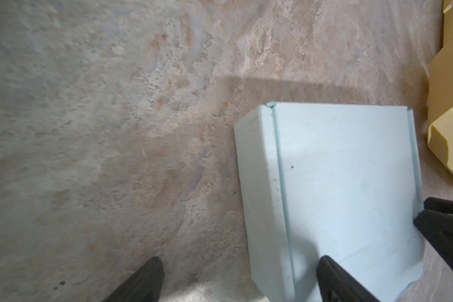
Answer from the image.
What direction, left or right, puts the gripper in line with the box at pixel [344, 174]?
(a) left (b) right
b
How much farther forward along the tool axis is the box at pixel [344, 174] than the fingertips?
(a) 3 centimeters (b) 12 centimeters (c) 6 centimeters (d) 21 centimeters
a
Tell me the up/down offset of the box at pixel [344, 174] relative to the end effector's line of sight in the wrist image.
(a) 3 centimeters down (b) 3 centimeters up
b
